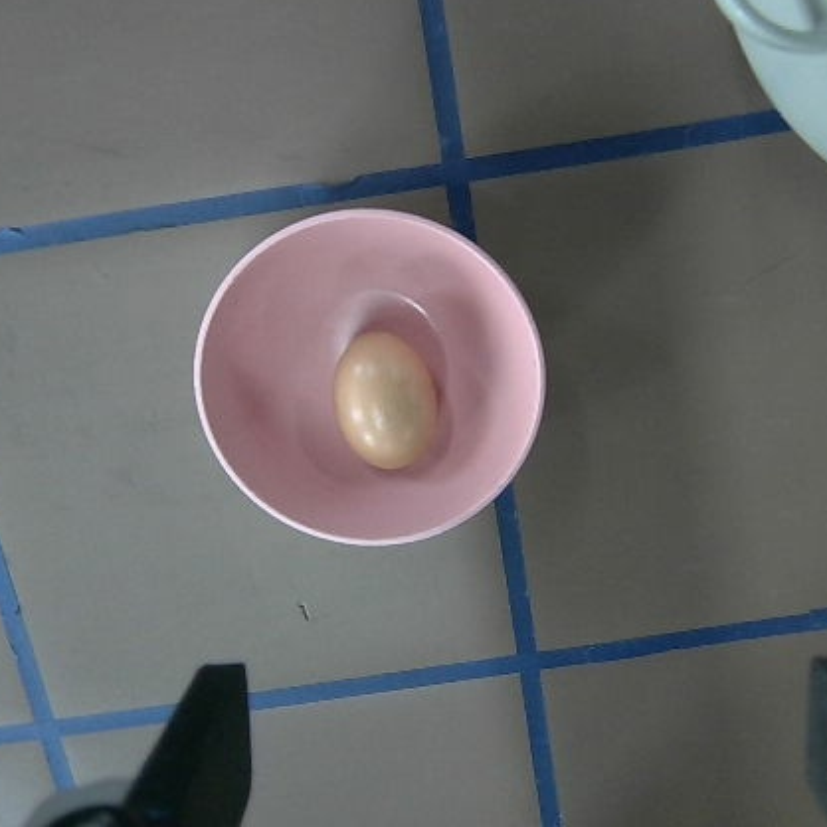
[INFO] the egg at x=384, y=400 side relative to gripper (left/right): left
[INFO] Wrist camera up/down from the gripper's centerline toward the egg at x=384, y=400: up
[INFO] the egg at x=384, y=400 camera depth: 0.373 m
